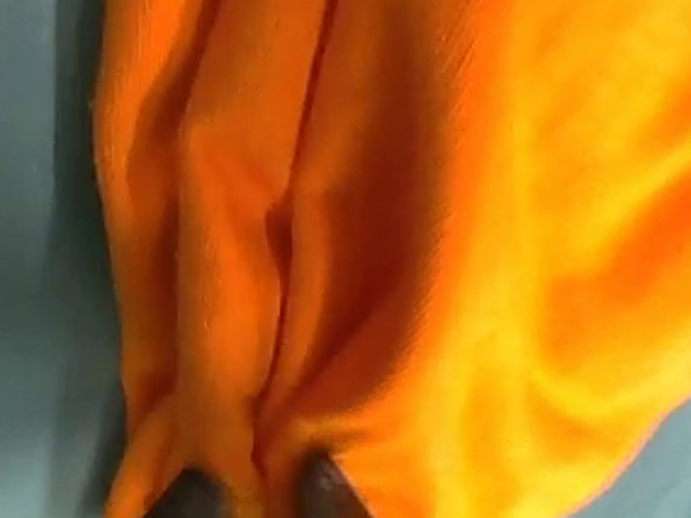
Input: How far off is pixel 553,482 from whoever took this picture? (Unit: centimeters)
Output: approximately 19.3 centimeters
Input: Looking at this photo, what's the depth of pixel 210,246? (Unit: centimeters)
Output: approximately 12.5 centimeters
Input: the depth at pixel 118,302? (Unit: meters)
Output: approximately 0.137 meters
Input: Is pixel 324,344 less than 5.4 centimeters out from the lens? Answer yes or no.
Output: no
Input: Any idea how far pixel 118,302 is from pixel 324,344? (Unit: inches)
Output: approximately 1.2 inches
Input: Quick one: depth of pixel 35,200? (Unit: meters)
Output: approximately 0.118 meters
